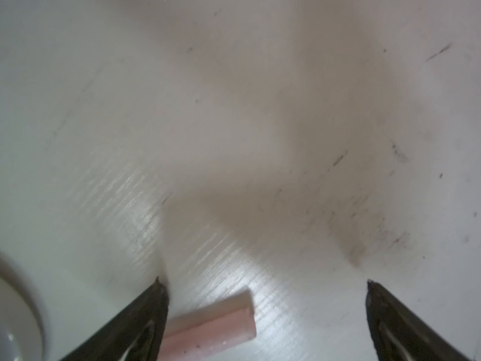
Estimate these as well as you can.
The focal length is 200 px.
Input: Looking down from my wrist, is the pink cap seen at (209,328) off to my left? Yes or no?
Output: Yes
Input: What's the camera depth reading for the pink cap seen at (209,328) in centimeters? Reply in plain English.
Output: Roughly 10.4cm from the viewpoint.
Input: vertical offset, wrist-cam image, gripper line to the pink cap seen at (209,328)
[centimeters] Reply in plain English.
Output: Around 2.3cm down, I think.
